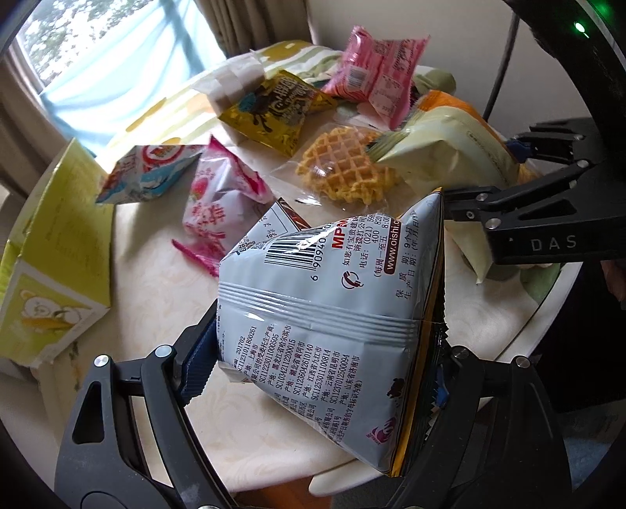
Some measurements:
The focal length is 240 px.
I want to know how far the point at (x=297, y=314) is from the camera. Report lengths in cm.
Around 7.5 centimetres.
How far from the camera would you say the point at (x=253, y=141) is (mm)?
Roughly 261 millimetres.
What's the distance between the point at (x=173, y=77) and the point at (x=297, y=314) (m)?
The distance is about 1.540 metres.
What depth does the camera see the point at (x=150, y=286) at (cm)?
Roughly 20.6 centimetres.
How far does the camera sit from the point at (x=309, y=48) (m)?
The camera is 0.790 metres from the point at (x=309, y=48).
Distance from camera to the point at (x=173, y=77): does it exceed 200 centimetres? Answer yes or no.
no
